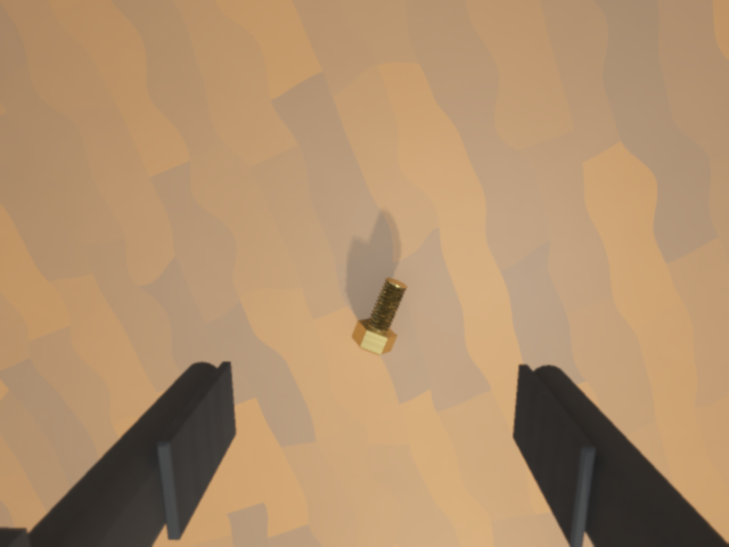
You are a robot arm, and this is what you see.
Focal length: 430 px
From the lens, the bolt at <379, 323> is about 21.4 cm away.
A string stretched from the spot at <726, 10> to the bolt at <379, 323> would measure 20.7 cm.
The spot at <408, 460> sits 24.5 cm from the camera.
